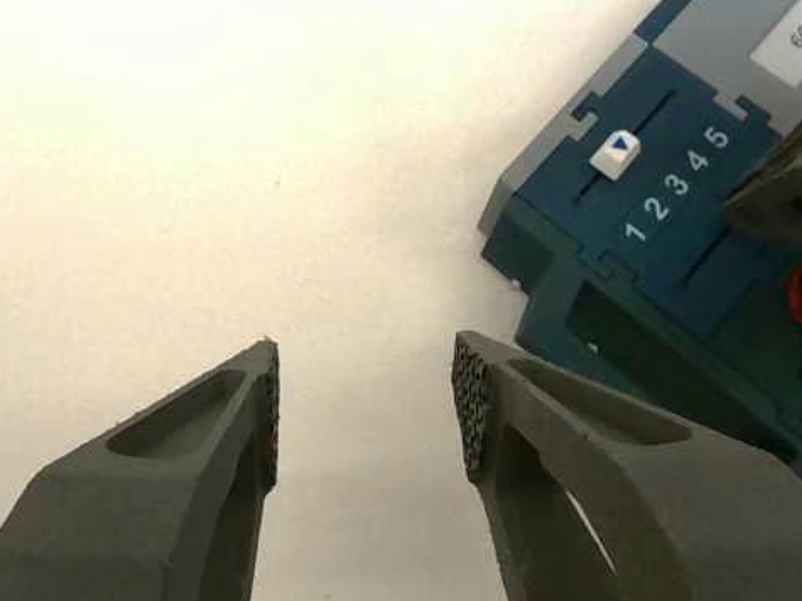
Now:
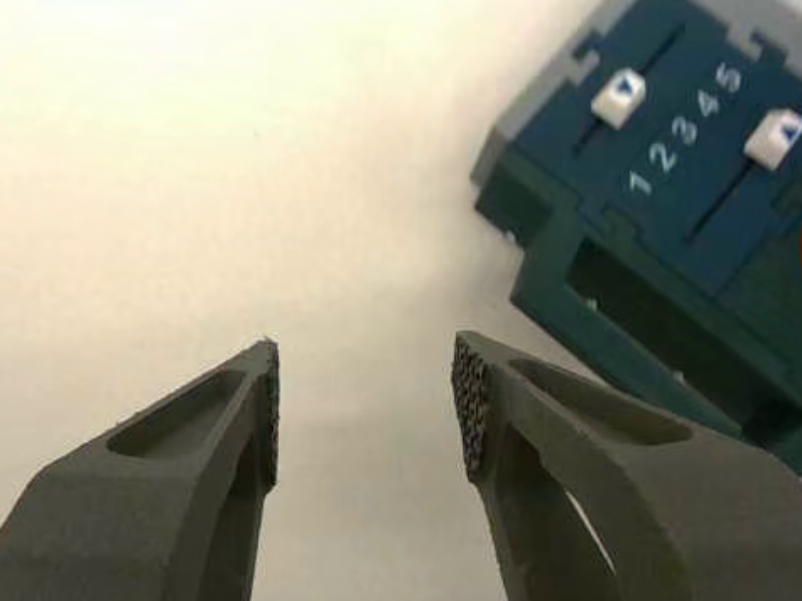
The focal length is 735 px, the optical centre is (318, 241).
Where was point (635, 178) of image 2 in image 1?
[631, 227]
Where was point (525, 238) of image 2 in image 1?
[529, 285]
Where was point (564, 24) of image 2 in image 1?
[566, 86]
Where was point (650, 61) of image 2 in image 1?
[644, 121]
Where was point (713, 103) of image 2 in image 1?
[702, 161]
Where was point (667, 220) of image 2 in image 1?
[661, 267]
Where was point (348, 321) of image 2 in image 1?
[360, 360]
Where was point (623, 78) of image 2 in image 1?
[620, 136]
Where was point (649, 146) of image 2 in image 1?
[644, 198]
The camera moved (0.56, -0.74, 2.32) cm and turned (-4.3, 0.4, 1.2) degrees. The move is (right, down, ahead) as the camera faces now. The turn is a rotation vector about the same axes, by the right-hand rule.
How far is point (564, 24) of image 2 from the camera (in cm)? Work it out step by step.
Match in image 1: (566, 86)
Lens distortion: small
Without the rotation = (566, 86) rotated by (4.3, -0.4, -1.2) degrees = (561, 23)
Parallax in x = 561 - 564 = -3 px, too small to triangulate
Depth ≈ 40.6 cm
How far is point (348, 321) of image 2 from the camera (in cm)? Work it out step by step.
Match in image 1: (360, 360)
Lens distortion: small
Without the rotation = (360, 360) rotated by (4.3, -0.4, -1.2) degrees = (356, 303)
Parallax in y = 303 - 321 = -18 px
Pixels from centre = 303 - 241 = 62 px
Depth = (focal length · move down - pixels from centre · move ahead) / parallax = (735 · (-0.74) - 62 · 2.32) / (-18) = (-543.9 - 143.84) / (-18) = -687.74 / (-18) = 38.2 cm
